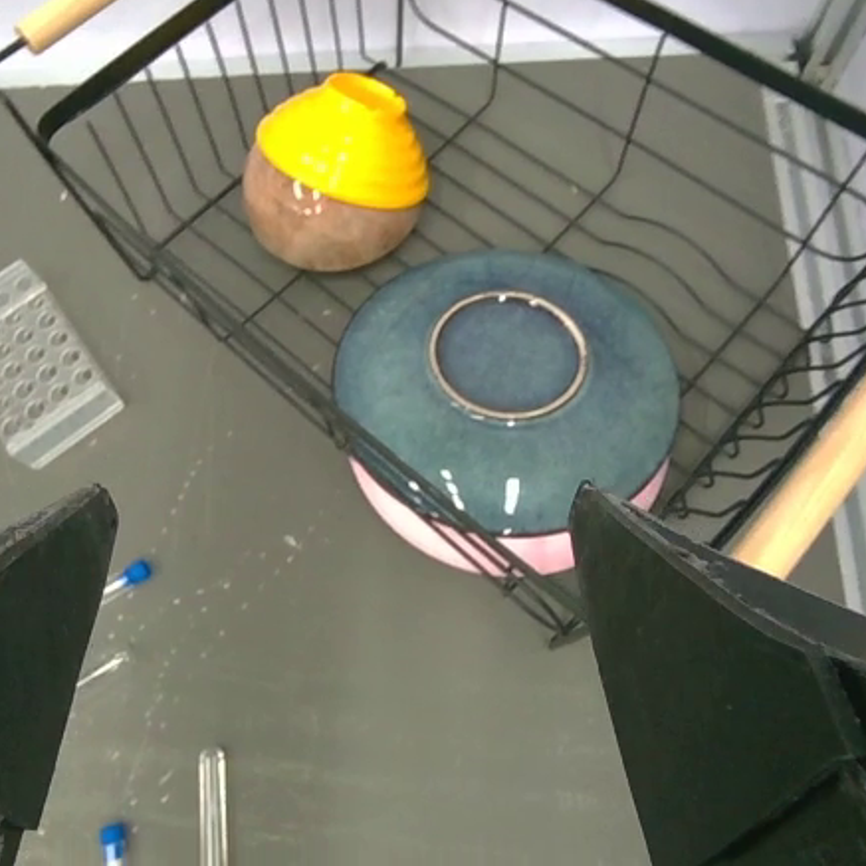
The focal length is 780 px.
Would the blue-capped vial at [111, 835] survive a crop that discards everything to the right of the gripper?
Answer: yes
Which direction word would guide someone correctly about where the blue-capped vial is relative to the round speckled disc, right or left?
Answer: left
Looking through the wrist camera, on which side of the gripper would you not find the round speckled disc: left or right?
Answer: left
